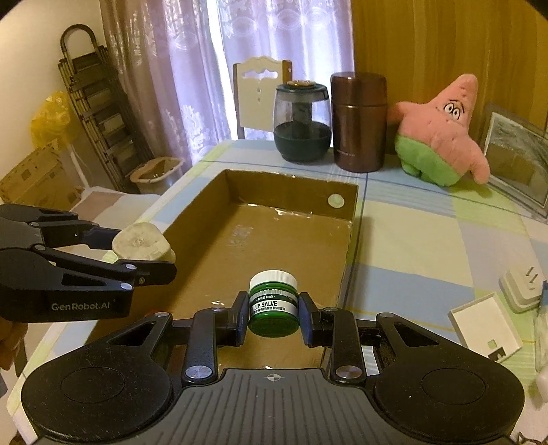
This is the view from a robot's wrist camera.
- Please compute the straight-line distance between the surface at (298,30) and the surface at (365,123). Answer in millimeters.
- 1058 millimeters.
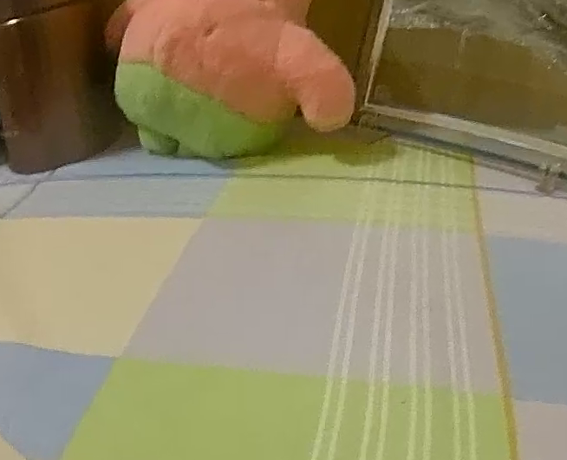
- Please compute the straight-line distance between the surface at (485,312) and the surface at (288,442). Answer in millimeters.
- 122 millimeters.
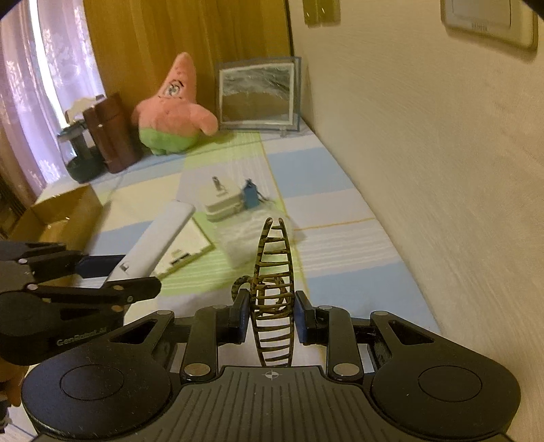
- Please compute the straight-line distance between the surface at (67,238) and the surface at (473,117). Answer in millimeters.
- 511 millimeters.
